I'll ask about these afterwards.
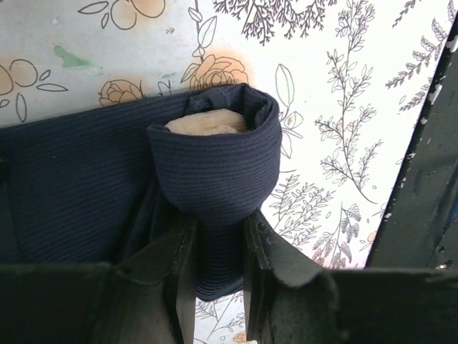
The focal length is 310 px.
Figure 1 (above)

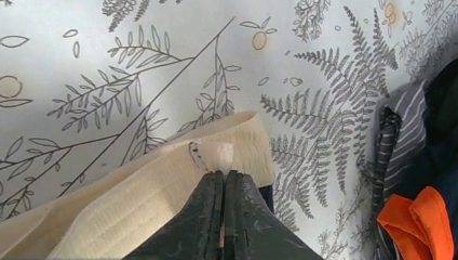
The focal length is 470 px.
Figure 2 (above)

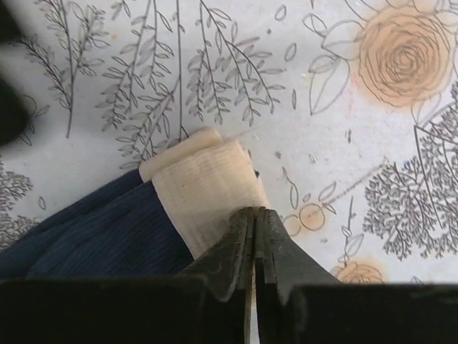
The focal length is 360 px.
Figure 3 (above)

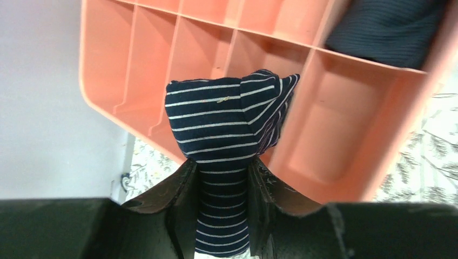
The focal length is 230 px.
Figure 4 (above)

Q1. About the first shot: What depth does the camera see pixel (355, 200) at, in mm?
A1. 197

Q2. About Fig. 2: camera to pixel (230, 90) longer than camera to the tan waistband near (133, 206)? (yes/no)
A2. Yes.

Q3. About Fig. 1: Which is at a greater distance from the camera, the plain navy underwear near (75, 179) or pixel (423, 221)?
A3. pixel (423, 221)

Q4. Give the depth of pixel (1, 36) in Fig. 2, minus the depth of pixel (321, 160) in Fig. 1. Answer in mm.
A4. -31

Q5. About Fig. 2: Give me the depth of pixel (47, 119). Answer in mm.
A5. 154

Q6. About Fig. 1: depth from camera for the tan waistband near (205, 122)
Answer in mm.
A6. 122

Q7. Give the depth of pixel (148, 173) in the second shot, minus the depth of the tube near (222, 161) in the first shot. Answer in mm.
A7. 67

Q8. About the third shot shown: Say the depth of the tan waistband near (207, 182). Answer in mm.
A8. 142

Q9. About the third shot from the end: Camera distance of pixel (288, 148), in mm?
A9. 239

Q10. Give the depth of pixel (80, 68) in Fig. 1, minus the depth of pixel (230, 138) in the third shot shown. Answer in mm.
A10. -40

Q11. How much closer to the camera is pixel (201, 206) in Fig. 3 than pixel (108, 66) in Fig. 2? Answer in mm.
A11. 22

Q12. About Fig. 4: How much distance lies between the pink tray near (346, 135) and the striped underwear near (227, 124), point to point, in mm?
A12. 133

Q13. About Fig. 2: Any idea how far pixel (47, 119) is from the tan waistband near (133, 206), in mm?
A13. 45

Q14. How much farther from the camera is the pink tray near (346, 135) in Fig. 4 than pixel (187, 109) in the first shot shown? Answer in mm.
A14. 71

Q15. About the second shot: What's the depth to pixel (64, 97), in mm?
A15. 156

